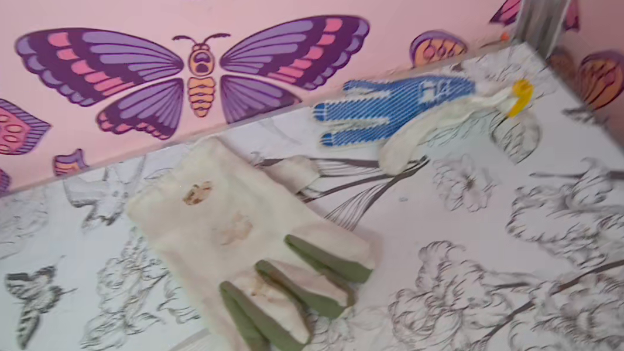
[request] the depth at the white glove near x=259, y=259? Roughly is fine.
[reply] 368 millimetres
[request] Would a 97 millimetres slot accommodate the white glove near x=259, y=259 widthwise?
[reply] no
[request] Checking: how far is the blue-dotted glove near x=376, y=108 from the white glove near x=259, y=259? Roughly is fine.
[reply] 200 millimetres
